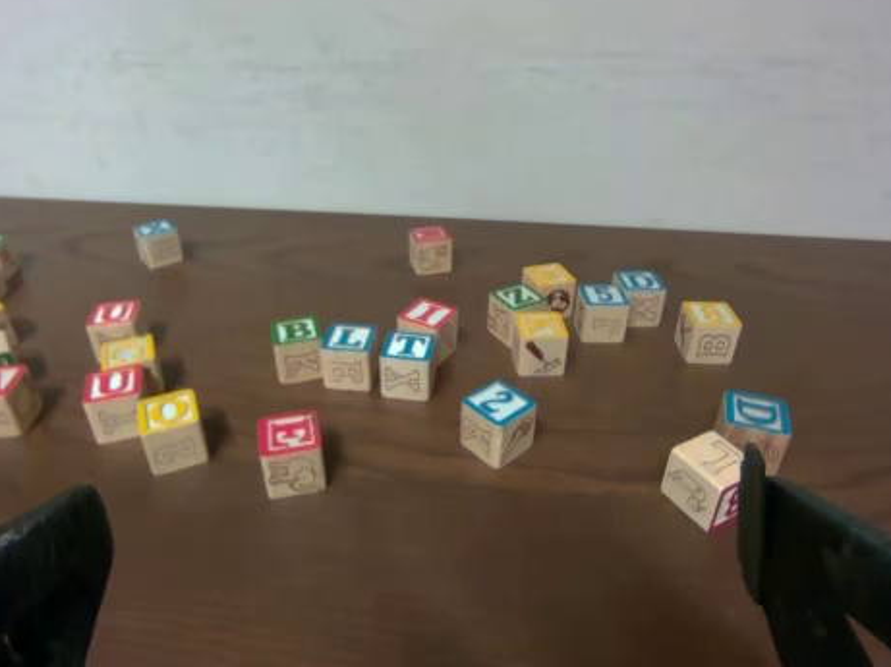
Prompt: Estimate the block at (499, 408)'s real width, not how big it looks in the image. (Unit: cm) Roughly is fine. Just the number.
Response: 4

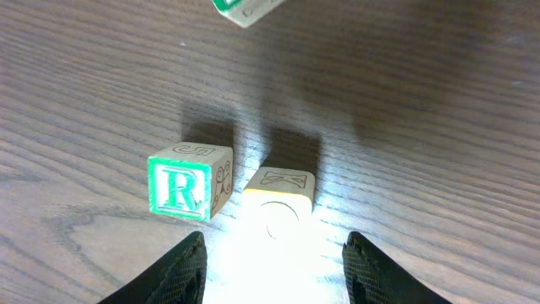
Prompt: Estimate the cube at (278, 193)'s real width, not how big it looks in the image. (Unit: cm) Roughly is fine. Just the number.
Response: 3

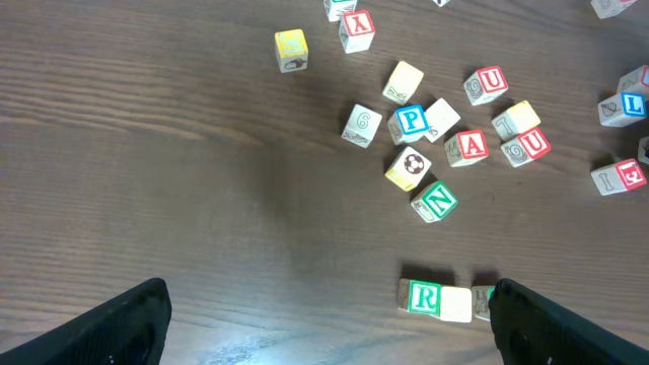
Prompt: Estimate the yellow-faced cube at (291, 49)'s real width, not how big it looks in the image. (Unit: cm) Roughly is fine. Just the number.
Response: 3

